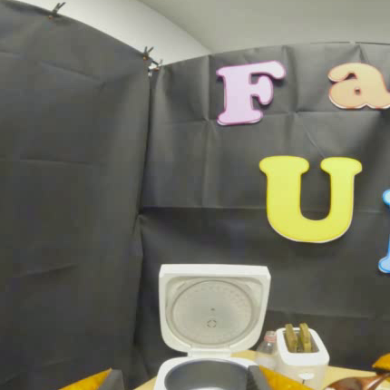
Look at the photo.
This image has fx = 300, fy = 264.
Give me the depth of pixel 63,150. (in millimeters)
984 millimeters
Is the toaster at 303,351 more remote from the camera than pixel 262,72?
no
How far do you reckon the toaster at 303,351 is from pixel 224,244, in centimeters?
55.9 centimeters
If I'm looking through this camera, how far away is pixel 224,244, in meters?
1.098 meters
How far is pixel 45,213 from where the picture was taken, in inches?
35.1 inches
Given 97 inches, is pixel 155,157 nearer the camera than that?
yes
